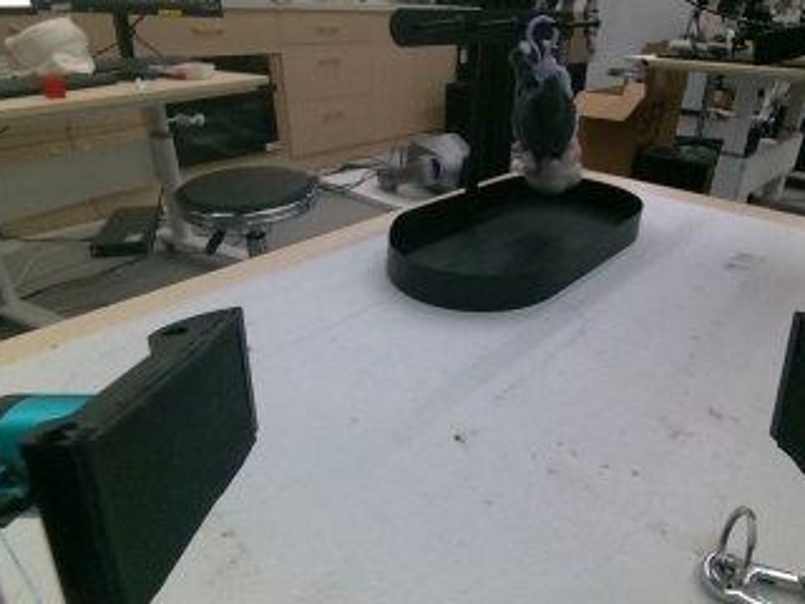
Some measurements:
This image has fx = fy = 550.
Operator: Would the plush toy @ <544, 109> make it through a 7.2 cm-wide passage?
1: Yes 2: No
Robot: 1
